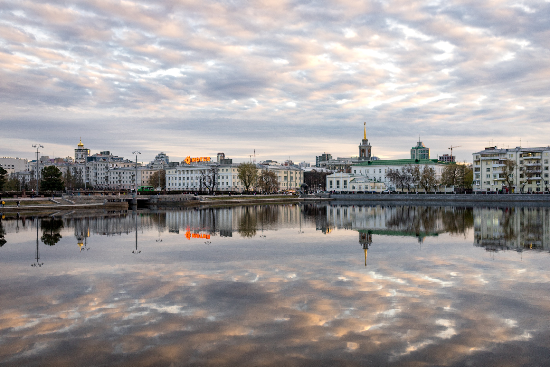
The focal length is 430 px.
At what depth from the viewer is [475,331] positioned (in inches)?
448

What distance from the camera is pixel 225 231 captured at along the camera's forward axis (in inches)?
1439

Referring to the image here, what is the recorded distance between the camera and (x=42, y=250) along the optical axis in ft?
84.7

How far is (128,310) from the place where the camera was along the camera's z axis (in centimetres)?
1311

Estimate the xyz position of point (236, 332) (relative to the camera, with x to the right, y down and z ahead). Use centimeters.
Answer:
(-100, 392, 1130)

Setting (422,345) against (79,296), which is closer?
(422,345)

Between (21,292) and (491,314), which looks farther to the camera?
(21,292)

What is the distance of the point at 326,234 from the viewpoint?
112ft

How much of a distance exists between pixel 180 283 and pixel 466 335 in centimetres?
1029

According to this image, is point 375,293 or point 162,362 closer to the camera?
point 162,362

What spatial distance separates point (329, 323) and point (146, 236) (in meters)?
25.0

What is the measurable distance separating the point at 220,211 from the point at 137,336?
189 ft

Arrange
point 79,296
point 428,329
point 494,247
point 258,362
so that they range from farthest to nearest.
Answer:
point 494,247 > point 79,296 > point 428,329 > point 258,362

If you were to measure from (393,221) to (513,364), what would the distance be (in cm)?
3976

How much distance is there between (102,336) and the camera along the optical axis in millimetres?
11078

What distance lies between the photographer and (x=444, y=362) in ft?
31.4

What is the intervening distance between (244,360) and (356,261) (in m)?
12.5

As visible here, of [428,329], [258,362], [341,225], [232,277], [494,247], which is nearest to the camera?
[258,362]

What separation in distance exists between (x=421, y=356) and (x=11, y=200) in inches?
2955

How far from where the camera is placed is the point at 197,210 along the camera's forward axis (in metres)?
73.0

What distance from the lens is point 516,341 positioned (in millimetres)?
10703

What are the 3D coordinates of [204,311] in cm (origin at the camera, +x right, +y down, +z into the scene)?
(-213, 387, 1305)

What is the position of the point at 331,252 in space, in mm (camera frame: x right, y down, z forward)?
(3214, 3903, 24406)
